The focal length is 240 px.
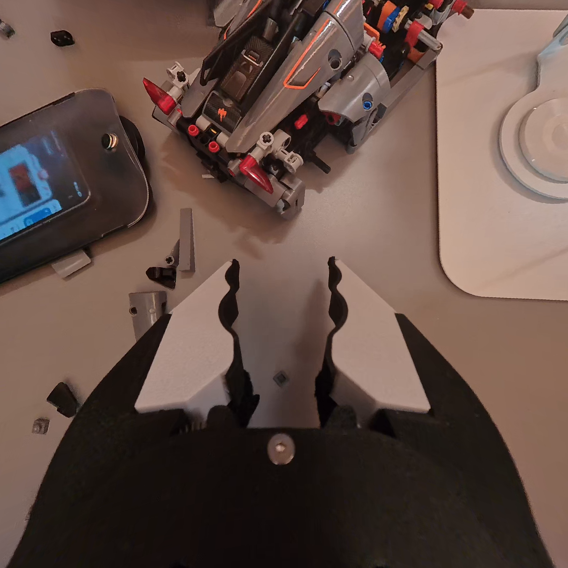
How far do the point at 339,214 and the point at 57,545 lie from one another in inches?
7.30

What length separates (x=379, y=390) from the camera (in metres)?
0.07

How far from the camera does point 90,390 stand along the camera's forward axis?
0.17 meters

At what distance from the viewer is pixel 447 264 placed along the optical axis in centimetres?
16.9

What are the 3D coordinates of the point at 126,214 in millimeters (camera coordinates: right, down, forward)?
(-110, -48, 166)

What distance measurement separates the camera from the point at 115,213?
0.545ft

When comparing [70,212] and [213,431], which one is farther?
[70,212]

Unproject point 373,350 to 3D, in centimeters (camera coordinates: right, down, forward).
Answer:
(2.9, 2.1, 7.7)

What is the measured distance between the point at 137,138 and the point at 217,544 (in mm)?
211

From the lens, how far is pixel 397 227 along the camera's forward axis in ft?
0.58

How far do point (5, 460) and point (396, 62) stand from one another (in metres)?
0.39

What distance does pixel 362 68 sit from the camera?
137 millimetres

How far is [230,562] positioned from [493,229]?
223 mm

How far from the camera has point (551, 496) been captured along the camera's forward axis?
0.15 m

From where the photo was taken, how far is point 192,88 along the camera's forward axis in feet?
0.44

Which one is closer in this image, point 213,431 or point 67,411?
point 213,431

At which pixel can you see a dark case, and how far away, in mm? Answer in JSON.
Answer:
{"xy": [61, 175], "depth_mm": 165}

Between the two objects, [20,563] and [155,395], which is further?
[155,395]
